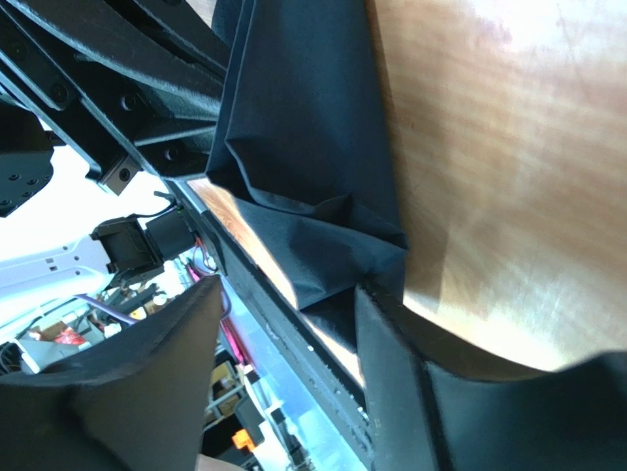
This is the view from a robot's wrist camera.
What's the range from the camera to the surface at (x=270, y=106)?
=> Approximately 12.7 cm.
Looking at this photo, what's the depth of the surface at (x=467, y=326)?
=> Approximately 15.6 cm.
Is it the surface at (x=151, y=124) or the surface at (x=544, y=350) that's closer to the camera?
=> The surface at (x=544, y=350).
